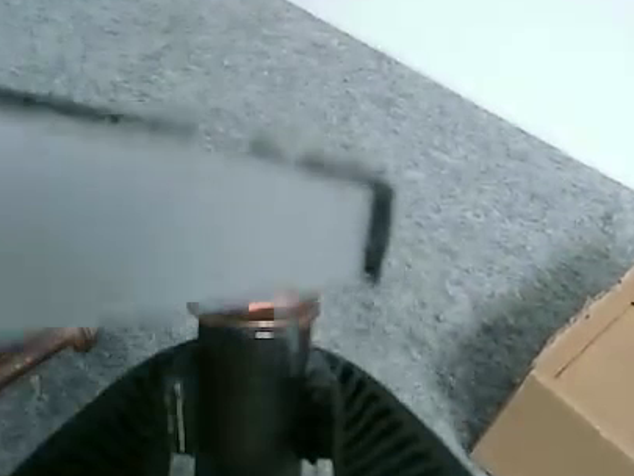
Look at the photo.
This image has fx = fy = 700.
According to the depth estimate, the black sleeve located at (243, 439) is 0.112 metres from the camera.
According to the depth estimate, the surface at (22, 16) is 0.414 metres from the camera.
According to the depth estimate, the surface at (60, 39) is 0.404 metres from the camera.
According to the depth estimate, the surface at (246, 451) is 0.113 metres from the camera.
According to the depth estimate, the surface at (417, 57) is 0.501 metres from the camera.
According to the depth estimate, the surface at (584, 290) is 0.357 metres from the camera.
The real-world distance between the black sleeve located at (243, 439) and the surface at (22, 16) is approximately 0.381 metres.
